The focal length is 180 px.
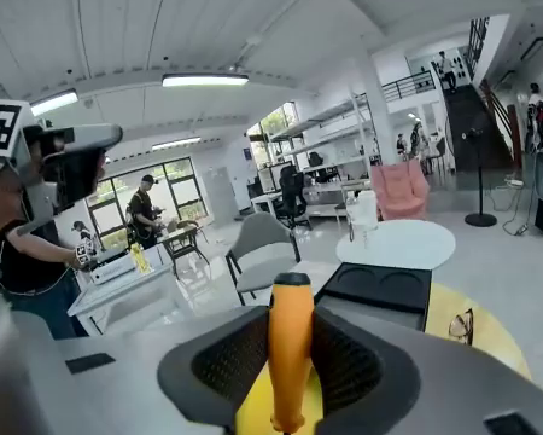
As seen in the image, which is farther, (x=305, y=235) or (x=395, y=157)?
(x=305, y=235)

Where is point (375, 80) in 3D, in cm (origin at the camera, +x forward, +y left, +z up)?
(209.2, -150.0, 206.0)

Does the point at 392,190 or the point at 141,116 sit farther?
the point at 141,116

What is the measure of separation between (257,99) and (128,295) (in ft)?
14.43

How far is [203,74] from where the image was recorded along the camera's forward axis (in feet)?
6.37

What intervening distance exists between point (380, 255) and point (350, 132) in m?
2.38

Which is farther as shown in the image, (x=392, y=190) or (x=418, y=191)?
(x=392, y=190)

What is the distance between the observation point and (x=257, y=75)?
2768mm

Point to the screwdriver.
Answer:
(290, 337)

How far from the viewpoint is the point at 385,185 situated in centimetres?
212.1

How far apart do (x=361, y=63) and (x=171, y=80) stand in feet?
8.80

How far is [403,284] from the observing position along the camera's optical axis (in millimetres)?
277

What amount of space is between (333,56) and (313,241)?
10.343 ft

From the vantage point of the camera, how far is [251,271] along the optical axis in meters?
1.32

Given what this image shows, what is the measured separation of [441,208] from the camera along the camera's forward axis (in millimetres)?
2211

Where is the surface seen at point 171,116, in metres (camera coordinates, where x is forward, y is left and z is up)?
(3.487, 2.184, 2.162)

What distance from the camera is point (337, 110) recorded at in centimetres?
257.9

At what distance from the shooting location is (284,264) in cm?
131.3
